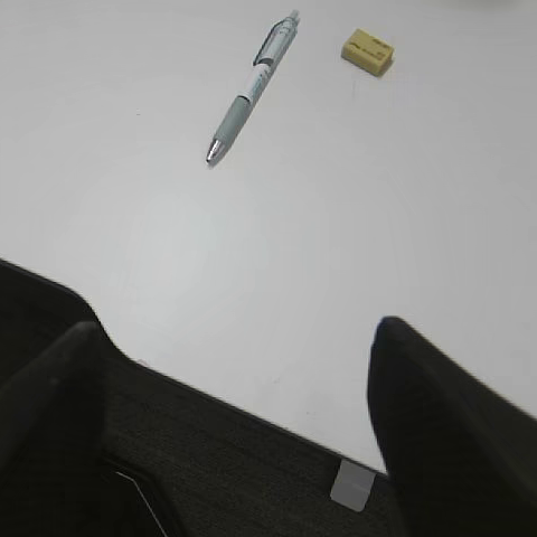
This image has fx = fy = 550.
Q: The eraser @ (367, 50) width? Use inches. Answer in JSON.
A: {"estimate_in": 1.0}
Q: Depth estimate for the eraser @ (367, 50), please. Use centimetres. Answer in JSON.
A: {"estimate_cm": 39.7}
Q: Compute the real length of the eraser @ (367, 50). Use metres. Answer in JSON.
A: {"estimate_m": 0.036}
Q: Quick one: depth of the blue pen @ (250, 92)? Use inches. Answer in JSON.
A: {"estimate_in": 15.1}
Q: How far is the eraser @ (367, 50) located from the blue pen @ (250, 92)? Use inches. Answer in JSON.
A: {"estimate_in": 3.6}
